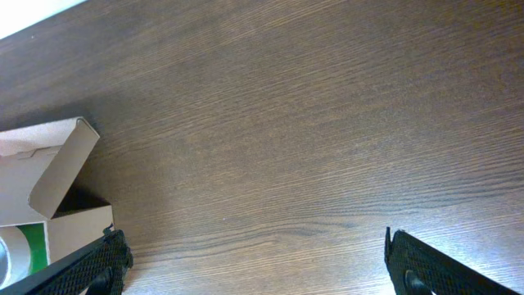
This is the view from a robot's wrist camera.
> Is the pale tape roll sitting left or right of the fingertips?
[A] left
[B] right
A
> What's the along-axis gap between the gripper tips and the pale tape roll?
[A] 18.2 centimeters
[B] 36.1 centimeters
A
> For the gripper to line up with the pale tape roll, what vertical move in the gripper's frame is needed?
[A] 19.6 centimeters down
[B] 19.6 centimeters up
A
